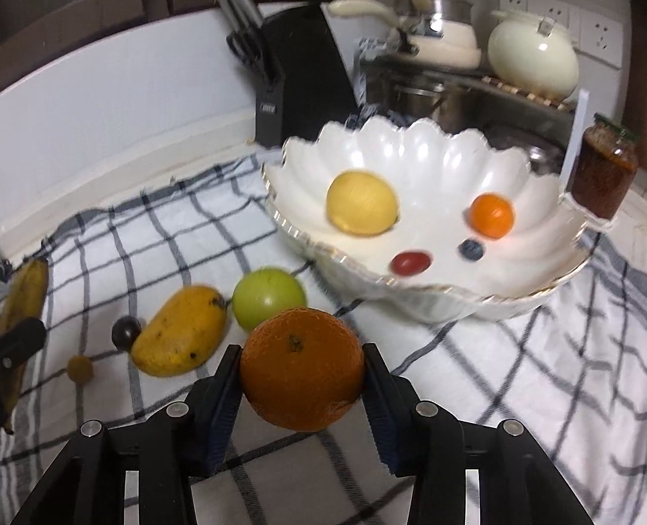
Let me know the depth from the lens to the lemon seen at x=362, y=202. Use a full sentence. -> The distance between the lens and the lemon seen at x=362, y=202 is 23.8 cm.
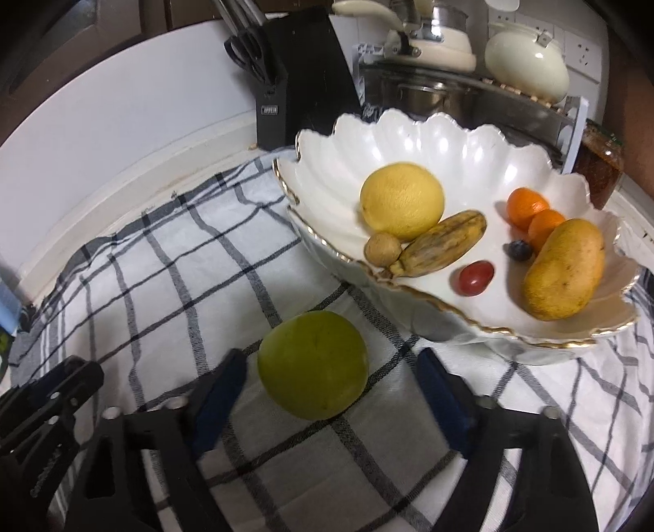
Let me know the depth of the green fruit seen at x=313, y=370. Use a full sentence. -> The distance between the lens and the green fruit seen at x=313, y=370 is 8.8 cm.
